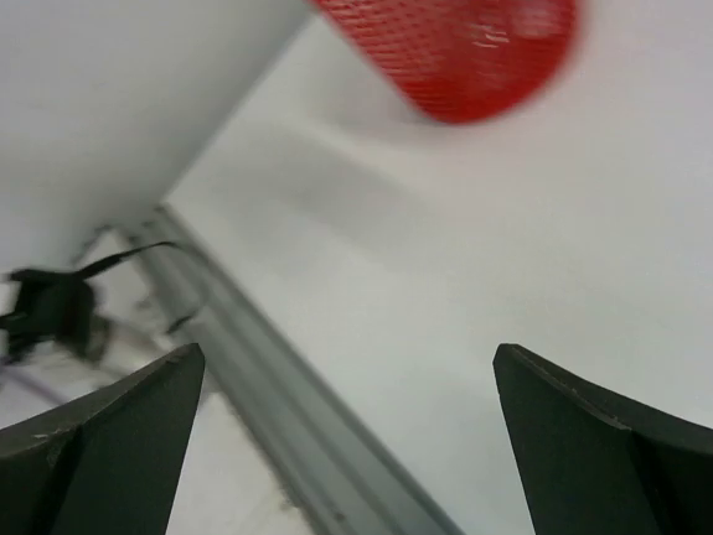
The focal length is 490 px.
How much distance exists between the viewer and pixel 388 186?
48.3 cm

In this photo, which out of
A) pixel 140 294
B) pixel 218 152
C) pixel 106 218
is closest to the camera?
pixel 140 294

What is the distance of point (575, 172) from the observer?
38.3cm

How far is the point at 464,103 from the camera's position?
0.445 m

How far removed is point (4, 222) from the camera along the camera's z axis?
0.683 metres

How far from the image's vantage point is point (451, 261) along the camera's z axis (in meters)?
0.406

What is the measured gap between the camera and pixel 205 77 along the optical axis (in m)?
0.724

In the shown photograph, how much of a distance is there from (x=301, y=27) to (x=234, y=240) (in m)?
0.374

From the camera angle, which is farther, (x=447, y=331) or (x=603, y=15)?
(x=603, y=15)

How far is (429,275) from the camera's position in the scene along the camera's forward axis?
0.411m

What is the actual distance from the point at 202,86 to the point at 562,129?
0.535m

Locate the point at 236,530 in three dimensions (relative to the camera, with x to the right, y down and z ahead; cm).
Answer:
(-9.7, 21.2, 38.3)

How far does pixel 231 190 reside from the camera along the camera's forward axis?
625 mm

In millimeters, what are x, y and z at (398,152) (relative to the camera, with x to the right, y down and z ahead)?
(43, -116, 497)

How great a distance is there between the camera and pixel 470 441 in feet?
1.087

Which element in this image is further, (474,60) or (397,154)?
(397,154)

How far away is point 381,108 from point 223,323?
0.292m

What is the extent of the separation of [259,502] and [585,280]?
30.1 centimetres

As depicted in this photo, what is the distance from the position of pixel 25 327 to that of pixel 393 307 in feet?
0.989

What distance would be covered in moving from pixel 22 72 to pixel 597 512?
2.469 ft

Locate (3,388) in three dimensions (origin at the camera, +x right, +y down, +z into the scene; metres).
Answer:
(-0.519, 0.178, 0.701)

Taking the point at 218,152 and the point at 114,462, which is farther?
the point at 218,152

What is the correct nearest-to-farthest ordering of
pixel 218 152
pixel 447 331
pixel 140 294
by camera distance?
pixel 447 331 → pixel 140 294 → pixel 218 152
